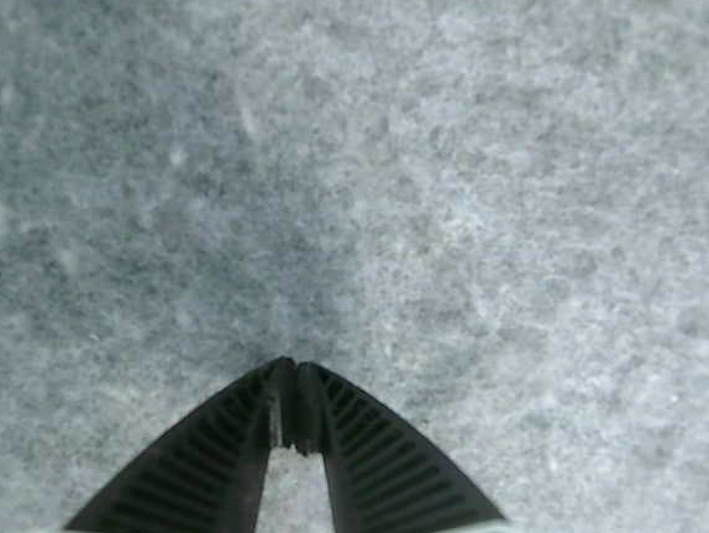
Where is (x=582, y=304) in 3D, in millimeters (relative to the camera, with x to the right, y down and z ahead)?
(49, 8, 122)

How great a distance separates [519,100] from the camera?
115 mm

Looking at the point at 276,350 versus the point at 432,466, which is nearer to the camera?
the point at 432,466

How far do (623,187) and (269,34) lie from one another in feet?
0.259

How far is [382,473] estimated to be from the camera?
92 mm

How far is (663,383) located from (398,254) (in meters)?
0.065

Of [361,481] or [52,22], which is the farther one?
[52,22]

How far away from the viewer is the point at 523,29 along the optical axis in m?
0.112

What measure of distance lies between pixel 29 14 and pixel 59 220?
0.042 m

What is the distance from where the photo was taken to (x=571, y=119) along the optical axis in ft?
0.378

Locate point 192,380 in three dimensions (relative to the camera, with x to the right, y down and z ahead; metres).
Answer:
(-0.036, 0.025, 0.126)

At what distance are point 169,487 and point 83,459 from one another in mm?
56

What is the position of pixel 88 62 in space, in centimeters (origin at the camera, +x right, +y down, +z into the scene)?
(-5.4, -4.2, 11.5)

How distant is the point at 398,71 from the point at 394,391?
0.225ft

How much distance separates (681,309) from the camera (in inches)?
4.77

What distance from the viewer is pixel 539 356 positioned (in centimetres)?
12.4

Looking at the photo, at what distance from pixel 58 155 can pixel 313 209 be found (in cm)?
5.4

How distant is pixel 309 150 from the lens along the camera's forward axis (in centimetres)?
11.7

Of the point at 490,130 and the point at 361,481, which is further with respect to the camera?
the point at 490,130

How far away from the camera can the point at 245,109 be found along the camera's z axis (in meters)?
0.116

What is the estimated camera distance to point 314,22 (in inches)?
4.45
